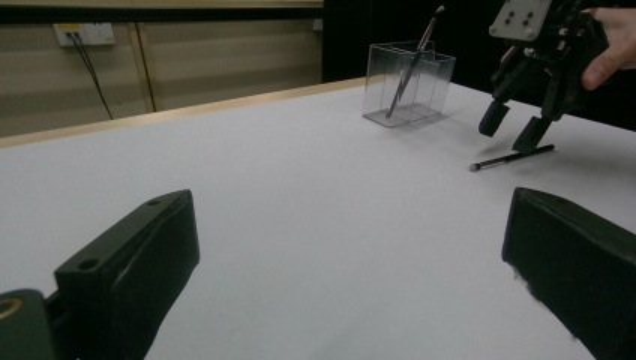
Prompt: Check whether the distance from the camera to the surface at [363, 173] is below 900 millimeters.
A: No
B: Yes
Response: B

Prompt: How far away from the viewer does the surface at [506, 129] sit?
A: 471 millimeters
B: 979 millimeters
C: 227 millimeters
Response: A

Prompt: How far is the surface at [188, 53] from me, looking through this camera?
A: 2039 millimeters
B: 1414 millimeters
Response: B

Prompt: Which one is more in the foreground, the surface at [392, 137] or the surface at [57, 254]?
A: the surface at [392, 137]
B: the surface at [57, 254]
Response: B

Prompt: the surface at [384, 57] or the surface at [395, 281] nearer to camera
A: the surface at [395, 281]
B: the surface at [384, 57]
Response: A

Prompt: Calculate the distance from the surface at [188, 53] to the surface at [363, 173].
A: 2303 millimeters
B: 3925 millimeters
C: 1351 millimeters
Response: C

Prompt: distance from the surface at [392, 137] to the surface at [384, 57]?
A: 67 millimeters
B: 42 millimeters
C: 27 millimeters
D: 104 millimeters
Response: D

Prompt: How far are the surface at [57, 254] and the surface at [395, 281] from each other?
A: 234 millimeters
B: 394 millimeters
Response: A

